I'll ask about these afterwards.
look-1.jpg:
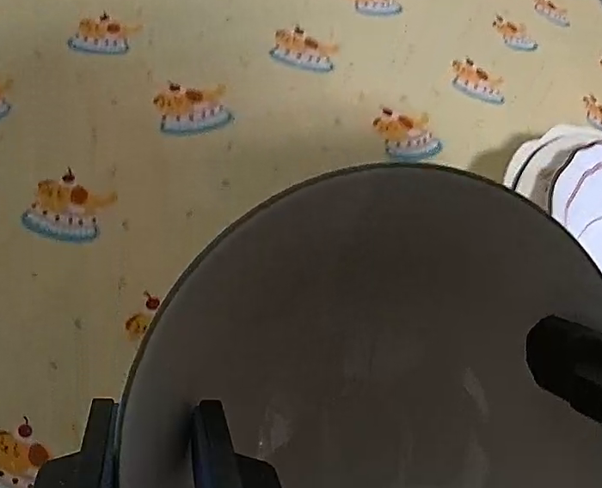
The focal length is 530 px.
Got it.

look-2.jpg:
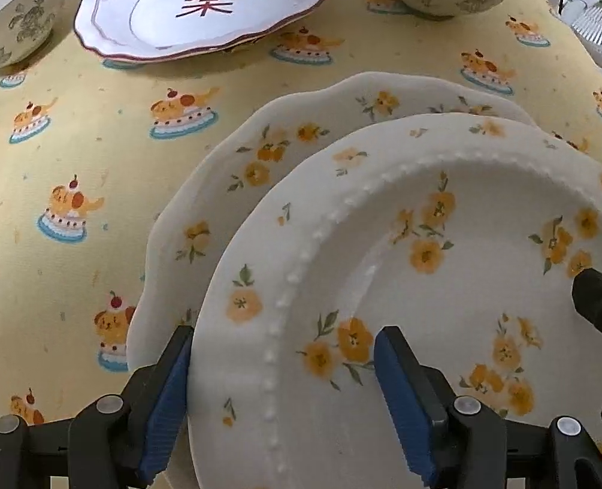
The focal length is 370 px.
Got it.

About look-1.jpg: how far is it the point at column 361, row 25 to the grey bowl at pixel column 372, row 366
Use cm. 24.7
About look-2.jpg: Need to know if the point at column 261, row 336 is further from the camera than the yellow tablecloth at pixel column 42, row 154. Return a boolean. False
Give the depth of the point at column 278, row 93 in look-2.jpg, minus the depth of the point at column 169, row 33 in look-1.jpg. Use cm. -9.5
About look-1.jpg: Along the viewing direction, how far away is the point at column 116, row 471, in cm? 8.9
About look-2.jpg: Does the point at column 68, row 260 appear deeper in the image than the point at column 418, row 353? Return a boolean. True
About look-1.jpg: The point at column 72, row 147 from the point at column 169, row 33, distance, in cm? 9.5
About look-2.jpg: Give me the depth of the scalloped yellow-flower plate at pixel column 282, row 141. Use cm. 14.3
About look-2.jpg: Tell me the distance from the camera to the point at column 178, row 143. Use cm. 17.6
